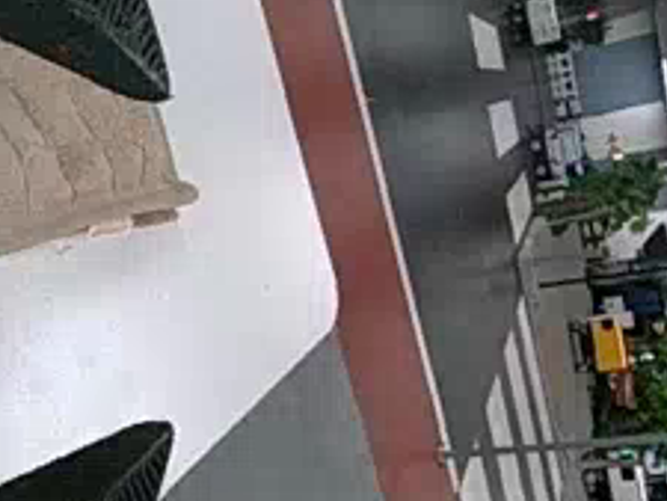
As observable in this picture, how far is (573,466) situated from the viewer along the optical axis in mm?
7246

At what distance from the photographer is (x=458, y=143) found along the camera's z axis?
5045 millimetres

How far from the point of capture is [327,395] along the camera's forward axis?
2.569 m

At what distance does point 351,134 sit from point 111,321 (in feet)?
9.348

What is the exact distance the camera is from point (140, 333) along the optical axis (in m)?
0.362

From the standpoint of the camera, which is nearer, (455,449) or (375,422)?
(375,422)

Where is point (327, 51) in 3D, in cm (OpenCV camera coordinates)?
(-1.7, -92.0, 302.1)

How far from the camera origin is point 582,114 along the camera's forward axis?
44.280 feet

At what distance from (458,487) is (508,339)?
226.0 centimetres

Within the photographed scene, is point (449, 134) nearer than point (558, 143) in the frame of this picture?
Yes

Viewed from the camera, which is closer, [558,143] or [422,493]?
[422,493]

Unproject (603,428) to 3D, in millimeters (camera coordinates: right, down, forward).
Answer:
(4392, 2905, 9939)

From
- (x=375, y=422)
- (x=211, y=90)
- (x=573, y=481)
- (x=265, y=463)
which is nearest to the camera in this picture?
(x=211, y=90)

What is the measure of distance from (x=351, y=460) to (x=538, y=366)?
14.443 feet

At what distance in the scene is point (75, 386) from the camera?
0.320m

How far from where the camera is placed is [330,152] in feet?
9.495

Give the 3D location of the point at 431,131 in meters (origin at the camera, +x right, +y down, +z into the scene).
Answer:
(0.682, -0.815, 4.389)

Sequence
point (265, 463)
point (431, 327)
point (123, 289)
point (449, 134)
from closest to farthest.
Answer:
1. point (123, 289)
2. point (265, 463)
3. point (431, 327)
4. point (449, 134)

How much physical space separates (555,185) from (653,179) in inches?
55.24

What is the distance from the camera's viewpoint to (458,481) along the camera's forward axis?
3.501m

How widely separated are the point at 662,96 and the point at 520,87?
5.731 metres

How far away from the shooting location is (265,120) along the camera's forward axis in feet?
1.698

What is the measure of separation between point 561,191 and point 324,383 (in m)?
7.671
